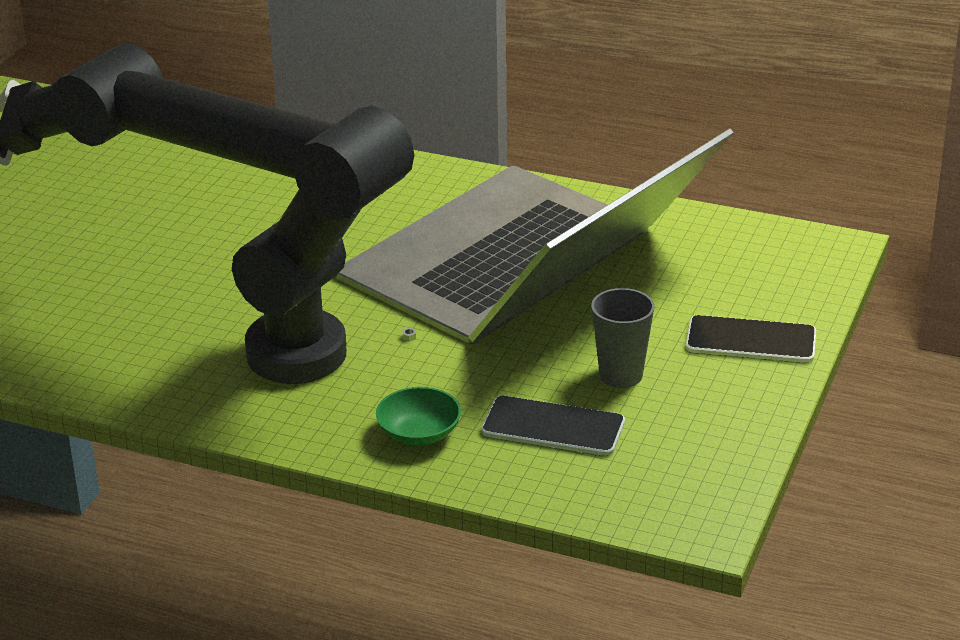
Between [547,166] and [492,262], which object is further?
[547,166]

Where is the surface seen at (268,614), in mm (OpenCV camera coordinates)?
(-329, 458, 3178)

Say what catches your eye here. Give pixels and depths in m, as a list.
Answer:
- laptop [500, 240]: 2.620 m

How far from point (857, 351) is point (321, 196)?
1777 millimetres

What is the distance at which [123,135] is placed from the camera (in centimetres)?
289.7

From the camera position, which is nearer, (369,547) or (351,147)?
(351,147)

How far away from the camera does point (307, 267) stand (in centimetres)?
231.2

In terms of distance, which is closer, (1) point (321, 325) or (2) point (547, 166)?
(1) point (321, 325)

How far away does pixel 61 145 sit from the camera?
2.875 m

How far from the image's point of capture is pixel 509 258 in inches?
101.71

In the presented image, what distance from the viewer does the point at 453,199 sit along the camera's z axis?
8.889 feet

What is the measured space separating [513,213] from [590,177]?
5.346 ft

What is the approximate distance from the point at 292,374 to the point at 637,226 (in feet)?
1.636

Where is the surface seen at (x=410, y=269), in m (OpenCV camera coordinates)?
(-0.087, -0.064, 2.568)

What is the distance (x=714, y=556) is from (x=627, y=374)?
12.13 inches

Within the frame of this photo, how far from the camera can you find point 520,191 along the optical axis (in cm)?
272.4

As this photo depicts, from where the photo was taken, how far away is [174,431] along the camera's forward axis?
91.13 inches

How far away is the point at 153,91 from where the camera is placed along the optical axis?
2.351 metres
